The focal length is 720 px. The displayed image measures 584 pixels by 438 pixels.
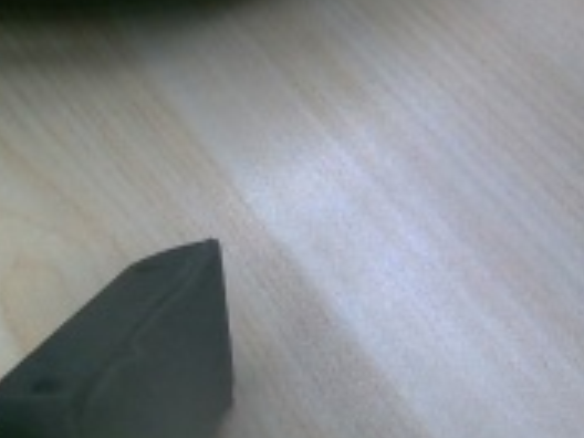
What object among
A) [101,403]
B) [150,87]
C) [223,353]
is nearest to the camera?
[101,403]

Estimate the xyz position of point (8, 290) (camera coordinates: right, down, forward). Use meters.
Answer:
(-0.042, 0.011, 0.121)

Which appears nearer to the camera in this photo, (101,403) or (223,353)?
(101,403)

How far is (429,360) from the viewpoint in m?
0.101

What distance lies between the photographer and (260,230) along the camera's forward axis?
11.8 centimetres

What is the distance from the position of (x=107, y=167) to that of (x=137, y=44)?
0.091 feet

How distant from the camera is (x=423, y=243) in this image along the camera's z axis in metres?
0.111

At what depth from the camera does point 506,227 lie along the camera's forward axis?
11.0cm

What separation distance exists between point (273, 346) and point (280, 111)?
0.044 m

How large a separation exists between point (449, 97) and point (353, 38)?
0.075 feet

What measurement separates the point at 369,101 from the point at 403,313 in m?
0.041

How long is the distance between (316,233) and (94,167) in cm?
4.1

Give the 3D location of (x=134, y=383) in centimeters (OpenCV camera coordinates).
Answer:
(-1.4, 1.5, 7.0)

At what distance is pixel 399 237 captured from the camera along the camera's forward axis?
0.112 metres

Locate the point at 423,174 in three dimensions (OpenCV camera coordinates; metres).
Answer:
(0.022, -0.007, 0.118)

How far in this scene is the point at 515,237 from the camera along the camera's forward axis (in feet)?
0.356

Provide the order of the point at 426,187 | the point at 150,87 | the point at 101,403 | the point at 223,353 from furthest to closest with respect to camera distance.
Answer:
the point at 150,87 → the point at 426,187 → the point at 223,353 → the point at 101,403

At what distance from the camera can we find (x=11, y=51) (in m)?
0.149

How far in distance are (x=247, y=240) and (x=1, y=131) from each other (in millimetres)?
51

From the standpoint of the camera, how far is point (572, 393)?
9.5cm

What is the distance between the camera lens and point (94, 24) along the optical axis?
0.149 meters

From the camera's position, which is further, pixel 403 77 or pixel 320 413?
pixel 403 77
